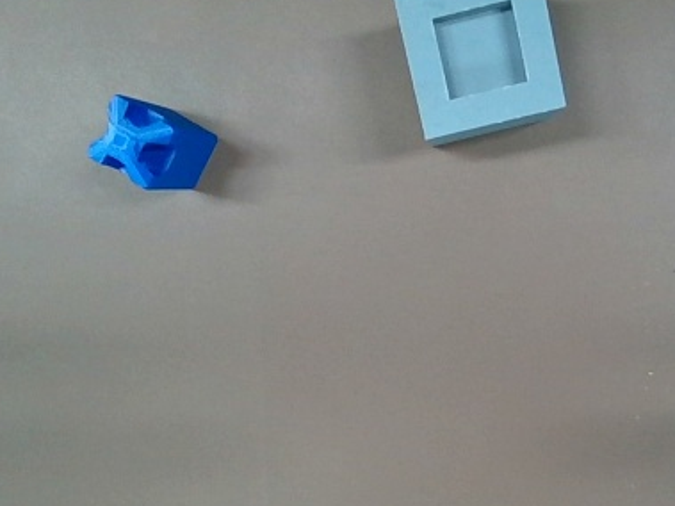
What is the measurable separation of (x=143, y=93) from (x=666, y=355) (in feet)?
1.445

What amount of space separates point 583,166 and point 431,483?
27.4cm

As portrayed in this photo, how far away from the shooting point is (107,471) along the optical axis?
576 mm

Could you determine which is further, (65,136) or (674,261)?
(65,136)

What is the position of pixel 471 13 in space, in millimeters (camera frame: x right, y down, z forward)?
(83, -148, 431)

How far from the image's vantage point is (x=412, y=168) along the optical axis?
20.23 inches

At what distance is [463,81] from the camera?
1.450 ft

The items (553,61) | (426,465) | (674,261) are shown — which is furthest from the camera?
(426,465)

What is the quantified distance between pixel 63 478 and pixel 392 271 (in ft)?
1.057

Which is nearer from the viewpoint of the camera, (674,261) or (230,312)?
(674,261)

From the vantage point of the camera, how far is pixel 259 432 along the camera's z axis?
552 millimetres

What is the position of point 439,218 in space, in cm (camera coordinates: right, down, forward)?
(7.7, -2.6, 51.4)

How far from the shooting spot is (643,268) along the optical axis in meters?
0.492

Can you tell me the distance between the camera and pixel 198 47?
1.742ft

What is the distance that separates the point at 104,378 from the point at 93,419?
3.6cm

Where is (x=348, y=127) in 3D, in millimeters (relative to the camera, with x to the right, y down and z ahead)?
(9, -92, 519)

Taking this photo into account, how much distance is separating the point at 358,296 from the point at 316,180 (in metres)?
0.092

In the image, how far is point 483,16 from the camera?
435mm

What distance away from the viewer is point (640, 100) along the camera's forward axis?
482 millimetres

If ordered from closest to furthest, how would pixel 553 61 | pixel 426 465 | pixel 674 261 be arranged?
pixel 553 61 < pixel 674 261 < pixel 426 465

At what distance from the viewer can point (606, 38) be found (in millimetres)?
483

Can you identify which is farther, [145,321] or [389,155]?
[145,321]

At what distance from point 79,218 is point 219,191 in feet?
0.366
